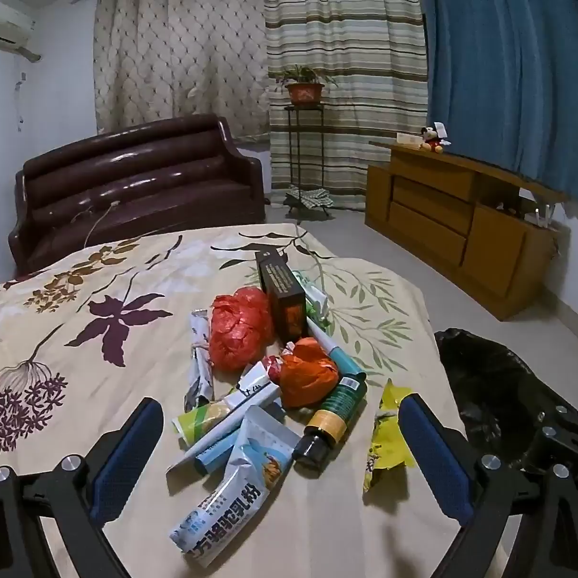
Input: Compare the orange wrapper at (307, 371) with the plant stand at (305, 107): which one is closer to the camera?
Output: The orange wrapper
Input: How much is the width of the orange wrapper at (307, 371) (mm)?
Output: Around 41 millimeters
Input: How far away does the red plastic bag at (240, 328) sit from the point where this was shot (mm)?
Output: Around 217 millimeters
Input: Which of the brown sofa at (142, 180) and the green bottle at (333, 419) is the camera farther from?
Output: The brown sofa
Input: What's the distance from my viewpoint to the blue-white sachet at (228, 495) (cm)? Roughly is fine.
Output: Around 13 centimeters
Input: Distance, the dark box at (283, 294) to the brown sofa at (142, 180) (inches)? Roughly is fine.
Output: Around 88 inches
